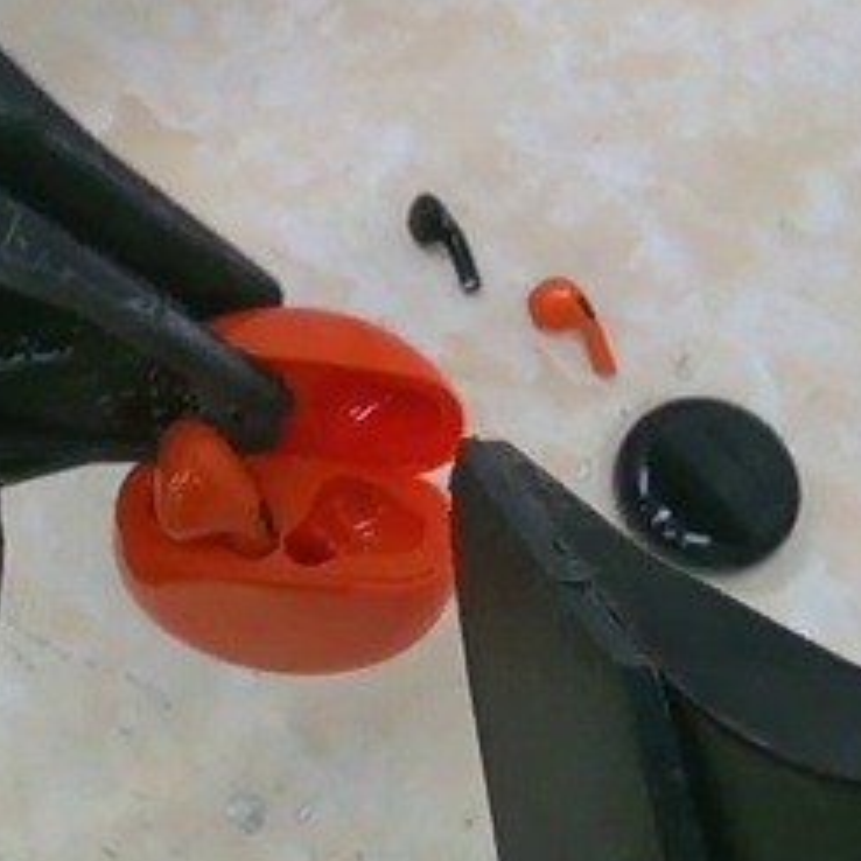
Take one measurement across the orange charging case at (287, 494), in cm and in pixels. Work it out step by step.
Physical size ≈ 5.2 cm
Edges: (273, 670), (303, 311)
Size in pixels = √((303 − 273)² + (670 − 311)²) = 360 px
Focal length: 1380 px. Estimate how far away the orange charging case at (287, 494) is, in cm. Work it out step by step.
Depth = focal length × physical size / size in pixels = 1380 × 5.2 / 360 = 19.9 cm
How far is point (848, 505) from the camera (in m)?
0.378
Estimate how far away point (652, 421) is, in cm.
37.2
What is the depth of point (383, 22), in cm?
46.1
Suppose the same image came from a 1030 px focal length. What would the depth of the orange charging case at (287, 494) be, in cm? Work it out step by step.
Depth = focal length × physical size / size in pixels = 1030 × 5.2 / 360 = 14.9 cm
